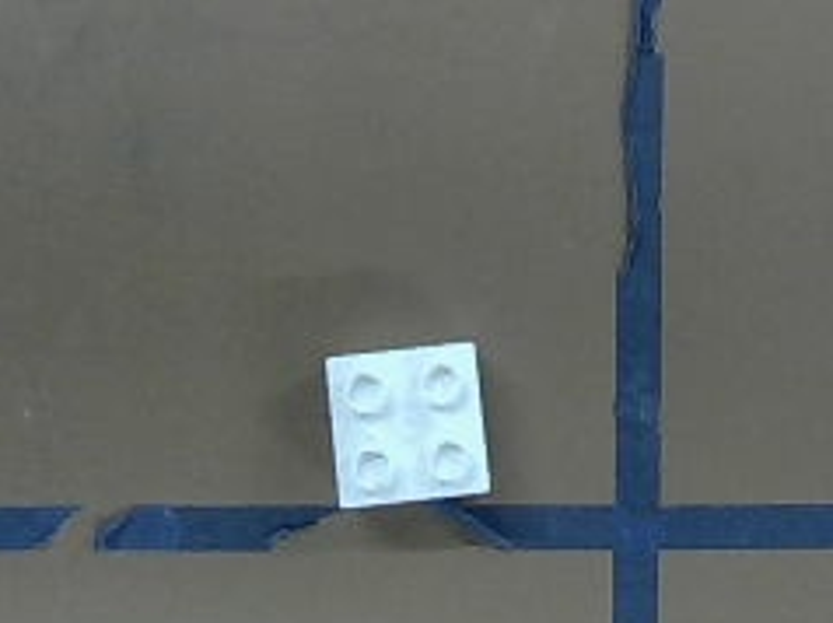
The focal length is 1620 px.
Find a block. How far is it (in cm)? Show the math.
Pixel: (404, 404)
Opposite edges: (335, 433), (481, 417)
Size in the image = √((481 − 335)² + (433 − 417)²) = 147 px
Physical size ≈ 3.0 cm
Depth = focal length × physical size ÷ size in the image = 1620 × 3.0 ÷ 147 = 33.1 cm
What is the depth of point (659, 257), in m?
0.361
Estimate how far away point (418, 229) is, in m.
0.359
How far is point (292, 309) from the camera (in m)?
0.358
